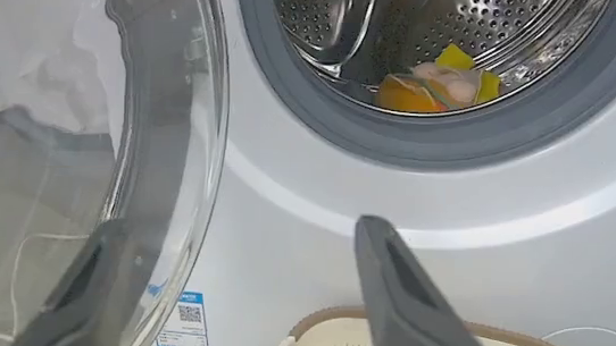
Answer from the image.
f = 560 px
Range to the point at [265, 188]?
approximately 55.5 cm

Where along the depth axis is the point at [350, 195], counting from the camera?
approximately 56.3 cm

What's the camera depth reading for the point at [615, 119]?
approximately 50.2 cm

Of the two, the point at [369, 13] and the point at [540, 166], which is closest to the camera?
the point at [540, 166]

How far is the point at [526, 24] from me, looking through this camera?
approximately 77.3 cm

